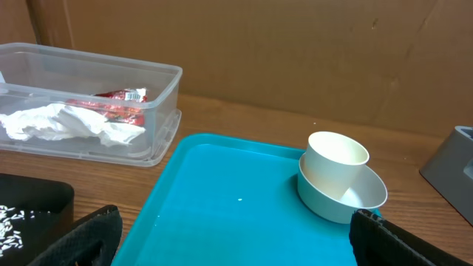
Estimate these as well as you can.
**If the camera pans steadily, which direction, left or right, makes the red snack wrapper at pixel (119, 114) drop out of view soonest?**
right

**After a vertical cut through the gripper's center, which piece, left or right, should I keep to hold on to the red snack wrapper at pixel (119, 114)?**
left

